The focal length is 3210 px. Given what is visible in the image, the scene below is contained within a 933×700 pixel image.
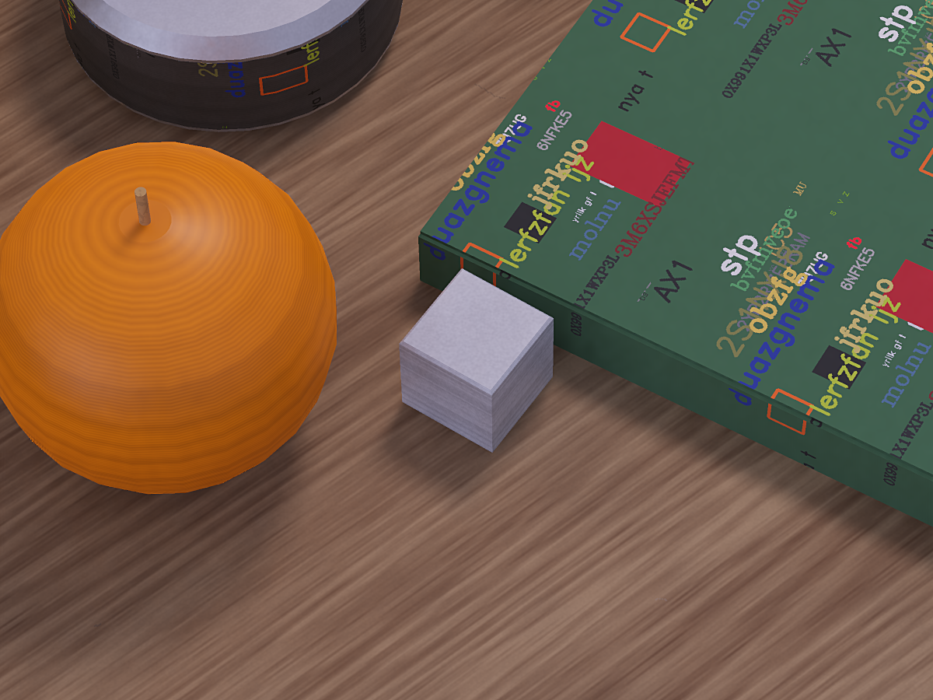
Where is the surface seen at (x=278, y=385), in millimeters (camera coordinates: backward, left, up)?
(-684, 40, -8)

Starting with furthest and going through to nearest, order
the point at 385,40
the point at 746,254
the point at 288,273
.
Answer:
the point at 385,40, the point at 746,254, the point at 288,273

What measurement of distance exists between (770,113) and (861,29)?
34mm

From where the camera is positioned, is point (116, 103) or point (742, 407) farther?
point (116, 103)

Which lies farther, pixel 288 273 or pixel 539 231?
pixel 539 231

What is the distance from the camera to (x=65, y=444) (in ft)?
2.253

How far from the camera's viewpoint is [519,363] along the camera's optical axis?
0.714 metres

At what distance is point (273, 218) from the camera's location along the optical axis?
68.8 centimetres

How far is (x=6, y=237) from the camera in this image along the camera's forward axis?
695mm

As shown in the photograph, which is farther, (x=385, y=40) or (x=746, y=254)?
(x=385, y=40)

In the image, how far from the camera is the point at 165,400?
673 millimetres

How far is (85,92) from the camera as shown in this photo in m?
0.789

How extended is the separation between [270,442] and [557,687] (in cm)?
8.2

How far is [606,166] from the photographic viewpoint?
0.751m

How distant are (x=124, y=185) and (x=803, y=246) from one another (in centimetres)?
16.0

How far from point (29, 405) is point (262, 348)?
2.05 inches

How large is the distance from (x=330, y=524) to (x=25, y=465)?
71mm

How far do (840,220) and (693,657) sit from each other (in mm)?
112

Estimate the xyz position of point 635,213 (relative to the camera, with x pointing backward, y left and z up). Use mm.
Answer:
(-743, -39, 32)

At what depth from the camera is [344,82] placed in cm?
77.9

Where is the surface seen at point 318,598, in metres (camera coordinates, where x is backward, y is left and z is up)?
(-0.708, 0.033, -0.055)

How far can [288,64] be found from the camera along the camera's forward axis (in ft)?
2.495

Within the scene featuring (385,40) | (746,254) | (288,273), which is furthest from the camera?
(385,40)
